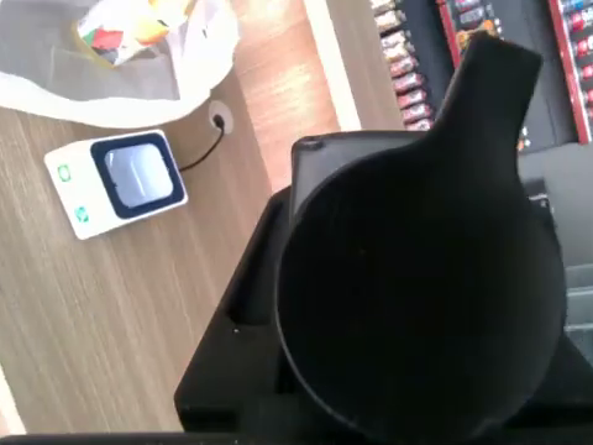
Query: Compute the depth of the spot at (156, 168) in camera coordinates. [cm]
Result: It's 48.1 cm away.
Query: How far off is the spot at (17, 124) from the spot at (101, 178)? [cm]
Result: Roughly 8.4 cm.
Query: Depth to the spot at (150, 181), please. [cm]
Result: The camera is 47.6 cm from the spot at (150, 181).
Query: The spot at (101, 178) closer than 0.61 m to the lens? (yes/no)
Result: yes
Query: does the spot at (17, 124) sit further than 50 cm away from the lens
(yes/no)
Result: no
